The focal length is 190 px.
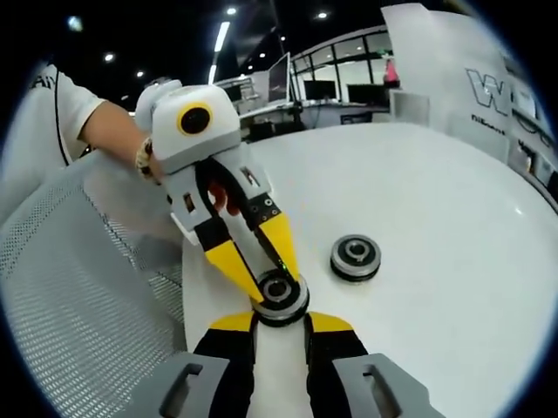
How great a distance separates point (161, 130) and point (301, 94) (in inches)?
193.60

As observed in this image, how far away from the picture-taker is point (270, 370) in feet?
0.304

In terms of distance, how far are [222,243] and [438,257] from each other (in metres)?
0.198

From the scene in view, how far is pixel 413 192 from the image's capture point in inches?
8.83

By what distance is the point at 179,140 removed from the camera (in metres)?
0.115

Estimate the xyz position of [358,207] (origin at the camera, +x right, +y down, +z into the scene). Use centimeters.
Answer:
(9.7, -1.9, 21.6)

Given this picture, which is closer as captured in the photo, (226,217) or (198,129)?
(198,129)

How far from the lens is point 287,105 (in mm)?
631

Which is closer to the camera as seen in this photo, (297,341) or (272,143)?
(297,341)

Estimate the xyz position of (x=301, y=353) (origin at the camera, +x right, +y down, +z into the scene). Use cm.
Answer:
(1.3, 8.8, 10.1)

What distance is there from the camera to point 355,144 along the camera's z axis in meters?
0.430

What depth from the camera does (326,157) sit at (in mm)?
374

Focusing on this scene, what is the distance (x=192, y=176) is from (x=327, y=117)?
225.9 centimetres

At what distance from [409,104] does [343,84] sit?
2.635m

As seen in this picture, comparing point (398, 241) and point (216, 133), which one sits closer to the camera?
point (216, 133)

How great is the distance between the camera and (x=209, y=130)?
0.410ft

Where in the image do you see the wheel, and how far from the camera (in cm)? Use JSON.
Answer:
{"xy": [281, 297], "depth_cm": 11.7}

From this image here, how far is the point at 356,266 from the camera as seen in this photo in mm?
129
